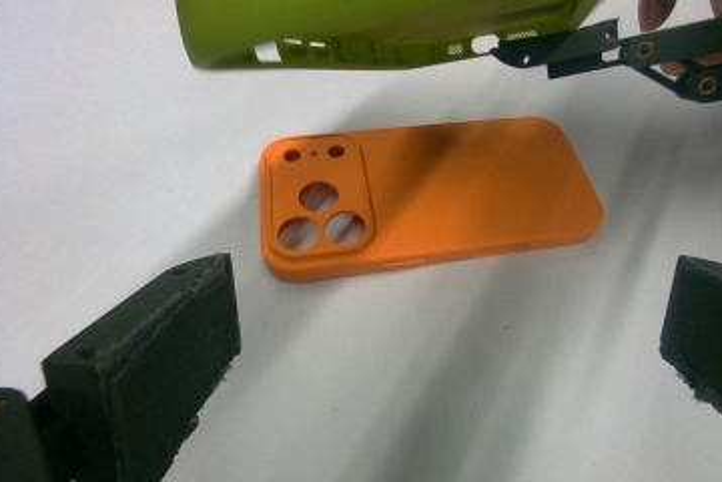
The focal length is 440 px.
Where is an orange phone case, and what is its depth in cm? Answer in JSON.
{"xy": [404, 195], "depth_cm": 19.4}
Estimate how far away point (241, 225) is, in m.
0.19
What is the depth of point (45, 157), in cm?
20.8
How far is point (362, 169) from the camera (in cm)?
19.8
